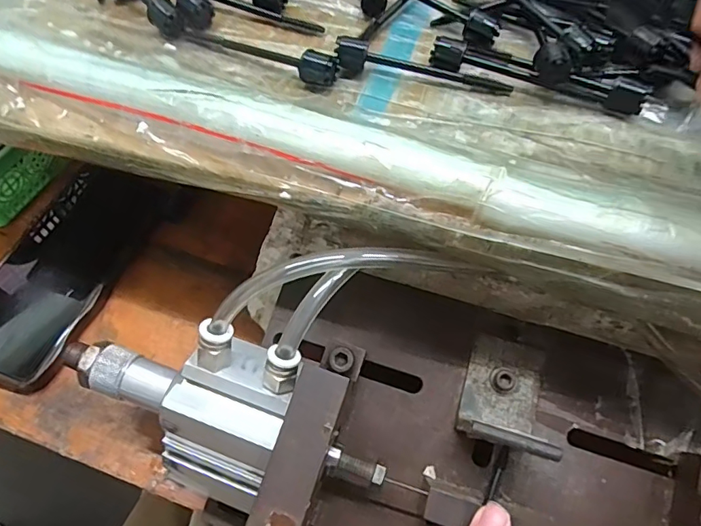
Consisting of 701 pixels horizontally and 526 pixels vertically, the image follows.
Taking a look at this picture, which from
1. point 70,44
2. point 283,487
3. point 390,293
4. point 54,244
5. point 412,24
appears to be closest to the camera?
point 283,487

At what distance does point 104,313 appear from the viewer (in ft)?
1.049

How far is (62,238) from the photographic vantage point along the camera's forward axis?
1.279 ft

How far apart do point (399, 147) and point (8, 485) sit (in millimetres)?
1243

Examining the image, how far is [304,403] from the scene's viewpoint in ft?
0.632

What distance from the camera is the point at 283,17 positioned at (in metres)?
0.271

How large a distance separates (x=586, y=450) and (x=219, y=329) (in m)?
0.185

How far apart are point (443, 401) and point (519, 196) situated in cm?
11.6

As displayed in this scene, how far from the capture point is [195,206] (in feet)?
1.178

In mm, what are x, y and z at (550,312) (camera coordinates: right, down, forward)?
(110, 27, 281)

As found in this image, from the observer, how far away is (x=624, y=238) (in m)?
0.187

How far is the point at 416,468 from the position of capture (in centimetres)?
24.8

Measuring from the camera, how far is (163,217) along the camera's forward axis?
35.1 centimetres

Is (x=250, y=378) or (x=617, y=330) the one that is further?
(x=617, y=330)

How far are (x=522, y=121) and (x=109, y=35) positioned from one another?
0.214 metres

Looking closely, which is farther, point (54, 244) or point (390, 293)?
point (54, 244)

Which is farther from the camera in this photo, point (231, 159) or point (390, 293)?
point (390, 293)

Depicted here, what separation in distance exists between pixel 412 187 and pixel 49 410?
252 mm

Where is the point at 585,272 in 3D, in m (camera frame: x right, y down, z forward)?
(0.090, 0.004, 0.196)

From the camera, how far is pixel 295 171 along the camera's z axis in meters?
0.209

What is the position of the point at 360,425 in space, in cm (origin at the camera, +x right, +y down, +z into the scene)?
(0.5, 8.3, 25.4)

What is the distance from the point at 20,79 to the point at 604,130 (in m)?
0.278

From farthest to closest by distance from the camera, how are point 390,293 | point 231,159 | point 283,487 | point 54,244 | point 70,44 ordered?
point 54,244 → point 390,293 → point 70,44 → point 231,159 → point 283,487
